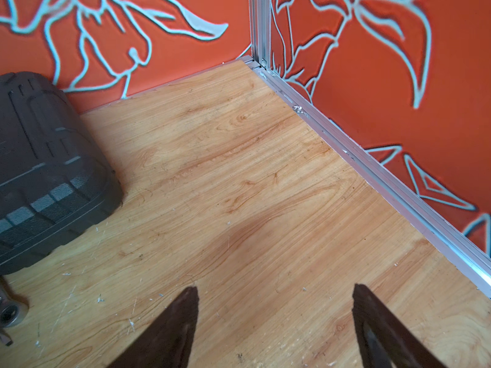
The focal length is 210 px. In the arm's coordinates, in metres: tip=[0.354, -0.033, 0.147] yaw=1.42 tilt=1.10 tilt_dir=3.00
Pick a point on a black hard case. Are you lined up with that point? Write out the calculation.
Black hard case: pixel (36, 165)
Going straight down, the gripper lands at: (279, 320)
Offset right in the picture ≈ -0.245 m
Offset up in the picture ≈ 0.114 m
Picture right, in the arm's axes = (cos(yaw), sin(yaw)) = (cos(1.42), sin(1.42)) = (0.150, 0.989)
Picture up, in the arm's axes = (-sin(yaw), cos(yaw)) = (-0.989, 0.150)
Move = offset right · picture right + offset up · picture up = -0.245 · (0.150, 0.989) + 0.114 · (-0.989, 0.150) = (-0.149, -0.225) m
New position = tip + move = (0.354, -0.033) + (-0.149, -0.225) = (0.205, -0.258) m
Distance to move = √((-0.149)² + (-0.225)²) = 0.270 m
Lined up (within 0.02 m)? 0.270 ≥ 0.02, so no
